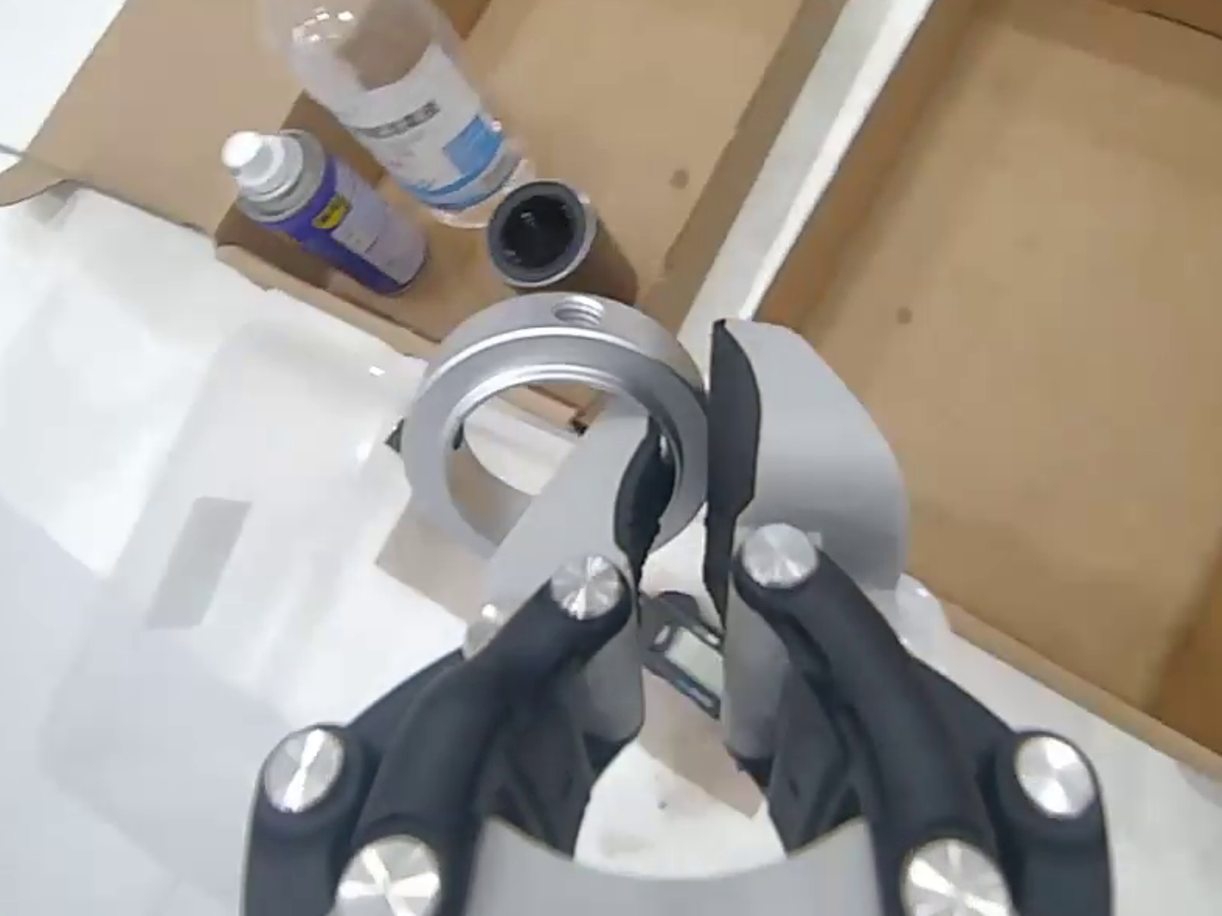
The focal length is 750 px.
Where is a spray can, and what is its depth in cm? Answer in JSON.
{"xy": [292, 185], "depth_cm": 30.9}
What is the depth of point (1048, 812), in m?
0.066
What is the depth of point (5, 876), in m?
1.102
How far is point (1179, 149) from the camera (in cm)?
34.0
